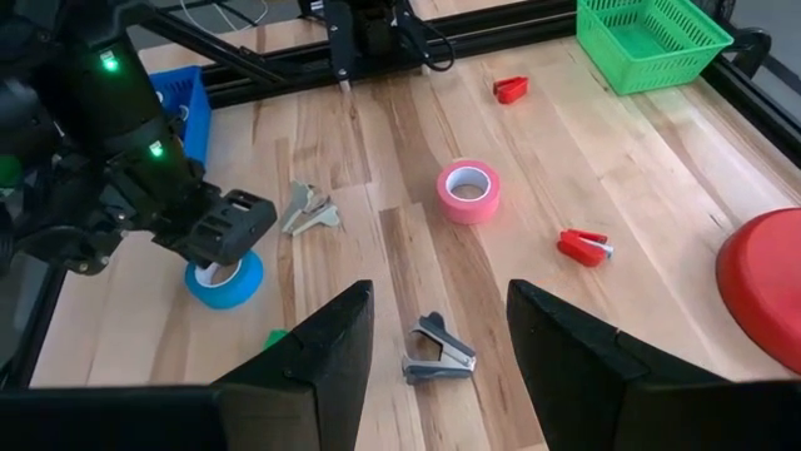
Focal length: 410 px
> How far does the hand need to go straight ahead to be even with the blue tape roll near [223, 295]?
21.3 centimetres.
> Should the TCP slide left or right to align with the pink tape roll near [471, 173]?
Right.
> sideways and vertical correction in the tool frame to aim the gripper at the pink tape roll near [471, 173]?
Right by 5.2 centimetres, down by 3.7 centimetres.
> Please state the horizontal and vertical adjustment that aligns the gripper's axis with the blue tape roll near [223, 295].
Left by 17.2 centimetres, down by 12.5 centimetres.
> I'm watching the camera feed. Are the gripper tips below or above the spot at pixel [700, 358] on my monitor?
Above.
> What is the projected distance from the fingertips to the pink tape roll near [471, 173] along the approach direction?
30.0 centimetres.
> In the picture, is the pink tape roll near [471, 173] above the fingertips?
Yes.
